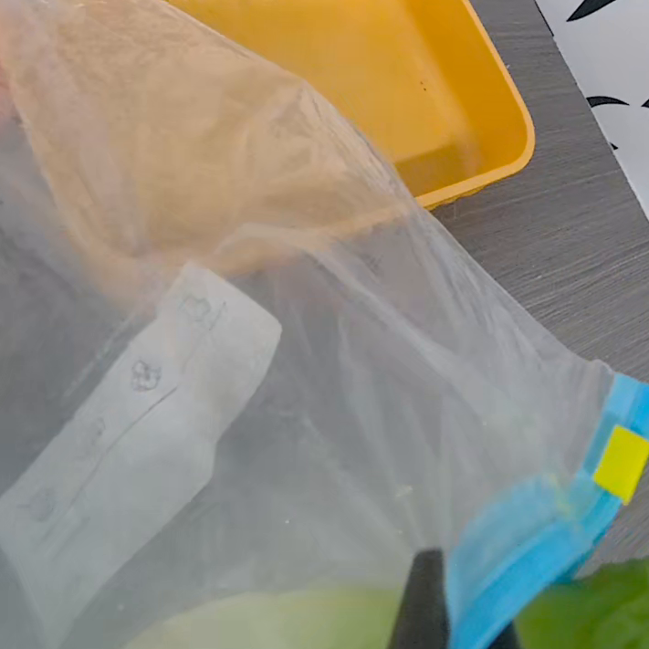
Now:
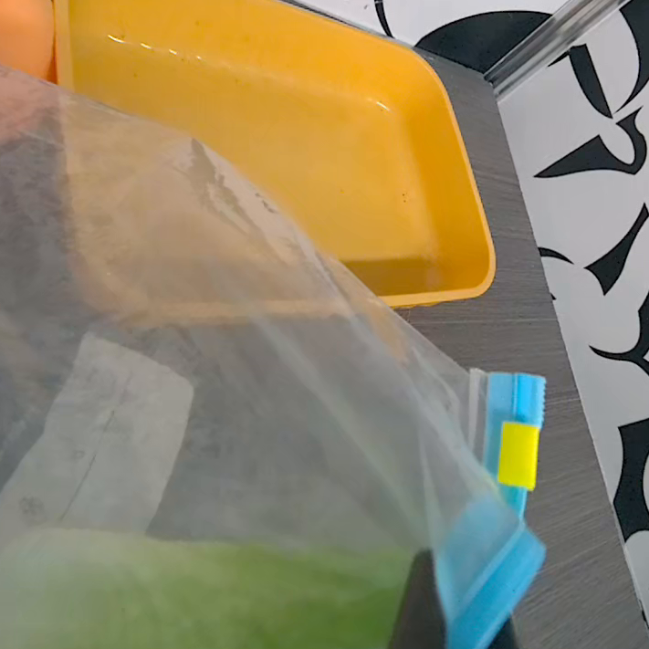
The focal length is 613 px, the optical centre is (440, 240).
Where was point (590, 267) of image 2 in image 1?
[647, 104]
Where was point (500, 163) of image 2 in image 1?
[524, 17]
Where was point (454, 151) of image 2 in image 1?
[462, 17]
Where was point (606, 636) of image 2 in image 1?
out of view
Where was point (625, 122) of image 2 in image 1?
out of view
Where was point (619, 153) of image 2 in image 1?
out of view
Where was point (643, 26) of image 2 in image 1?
out of view
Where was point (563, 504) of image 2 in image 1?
out of view
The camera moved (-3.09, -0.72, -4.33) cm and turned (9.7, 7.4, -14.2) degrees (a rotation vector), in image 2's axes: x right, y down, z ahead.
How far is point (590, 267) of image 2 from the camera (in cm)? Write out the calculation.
Same point in image 1: (647, 104)
Lens distortion: small, but non-square pixels can throw off triangulation
Estimated depth ≈ 78.2 cm
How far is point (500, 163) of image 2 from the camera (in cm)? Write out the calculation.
Same point in image 1: (524, 17)
Lens distortion: small, but non-square pixels can throw off triangulation
Estimated depth ≈ 80.0 cm
